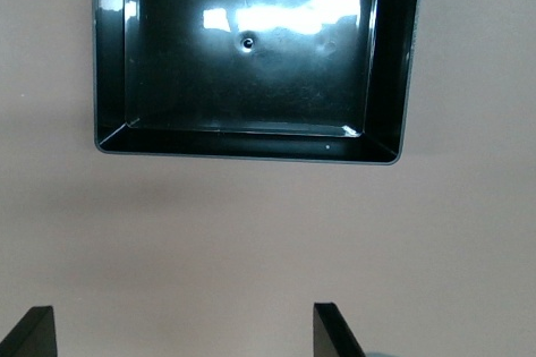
How far is it, along the gripper's heading, from the fingertips to the box at pixel <107, 26>?
Answer:
349 mm.
The gripper should point straight at the box at pixel <107, 26>. How far must it move in each in-plane direction?
Answer:
105 mm to the left, then 162 mm up.
